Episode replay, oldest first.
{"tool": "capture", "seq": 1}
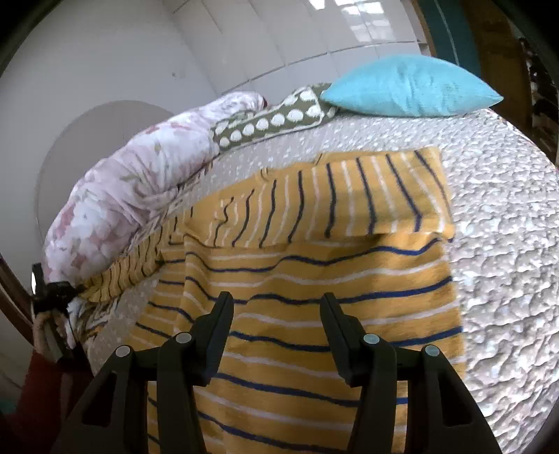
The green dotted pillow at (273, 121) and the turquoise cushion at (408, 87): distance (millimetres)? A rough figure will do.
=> 350 mm
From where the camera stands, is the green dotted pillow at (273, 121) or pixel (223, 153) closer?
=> The green dotted pillow at (273, 121)
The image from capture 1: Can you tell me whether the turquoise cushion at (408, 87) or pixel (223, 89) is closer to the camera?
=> The turquoise cushion at (408, 87)
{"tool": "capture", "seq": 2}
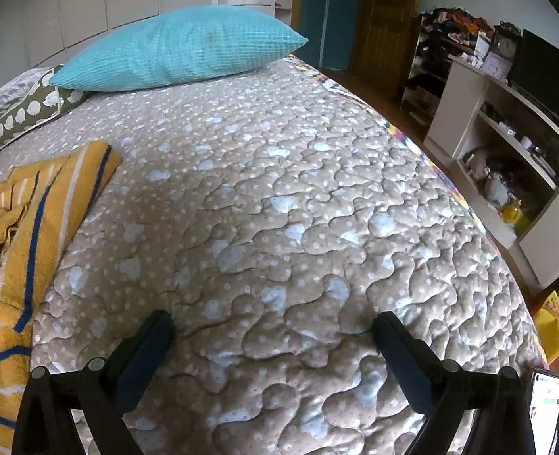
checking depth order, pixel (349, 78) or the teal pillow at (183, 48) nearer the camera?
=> The teal pillow at (183, 48)
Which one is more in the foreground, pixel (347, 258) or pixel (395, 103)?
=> Pixel (347, 258)
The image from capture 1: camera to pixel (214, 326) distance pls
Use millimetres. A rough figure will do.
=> 84 mm
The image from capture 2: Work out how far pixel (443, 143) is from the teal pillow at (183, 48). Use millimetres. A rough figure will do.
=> 1477 mm
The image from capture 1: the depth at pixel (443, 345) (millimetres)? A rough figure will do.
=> 97 mm
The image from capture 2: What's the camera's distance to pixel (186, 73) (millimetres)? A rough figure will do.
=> 292 mm
